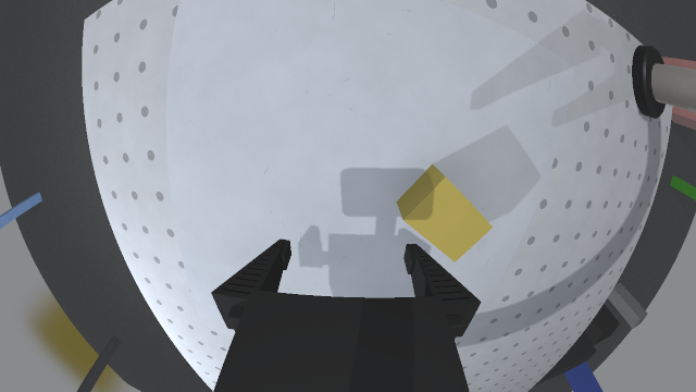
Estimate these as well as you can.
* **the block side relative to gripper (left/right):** right
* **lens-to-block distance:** 6.4 inches
